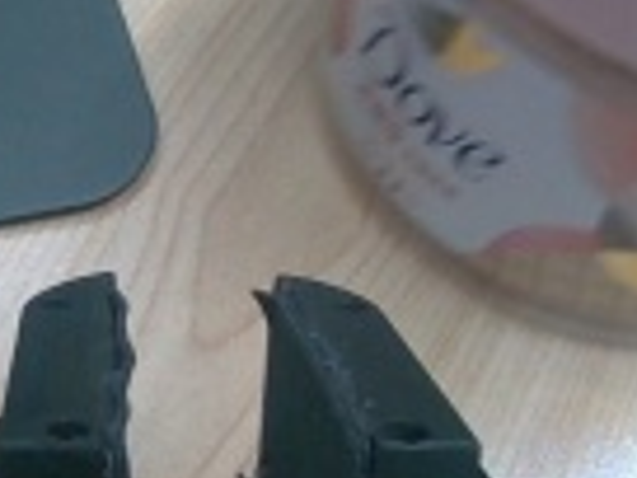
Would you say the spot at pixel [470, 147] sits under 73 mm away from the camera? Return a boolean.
false
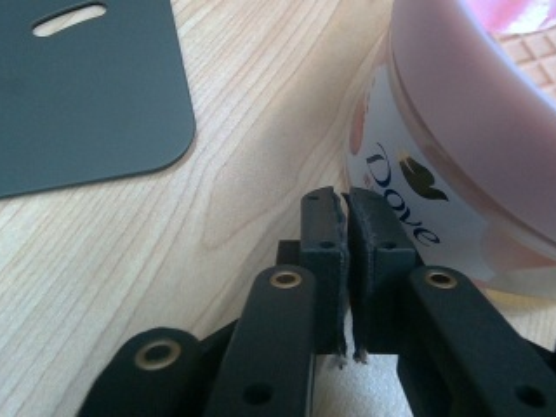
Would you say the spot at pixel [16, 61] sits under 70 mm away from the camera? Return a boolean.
false
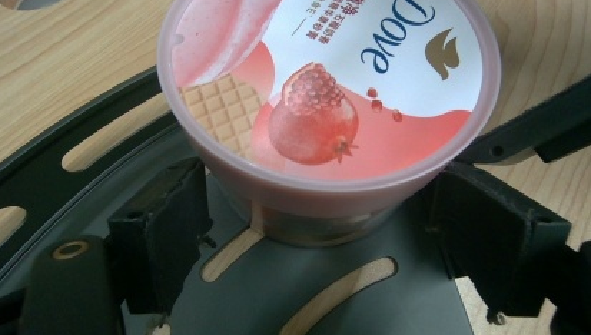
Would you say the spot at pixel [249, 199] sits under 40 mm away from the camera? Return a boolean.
false
